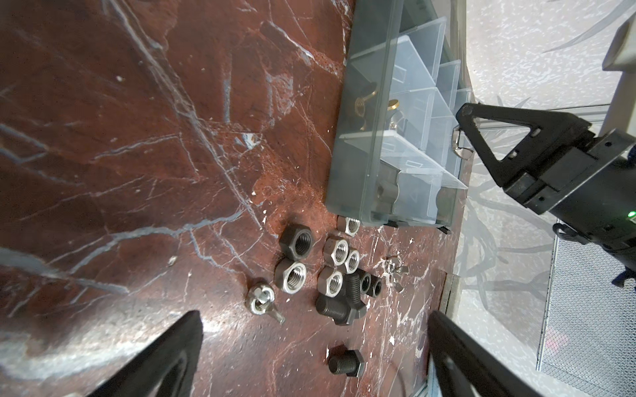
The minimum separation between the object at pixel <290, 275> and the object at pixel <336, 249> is 3 centimeters.
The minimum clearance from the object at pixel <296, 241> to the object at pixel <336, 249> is 3 centimeters.
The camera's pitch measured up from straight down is 47°.
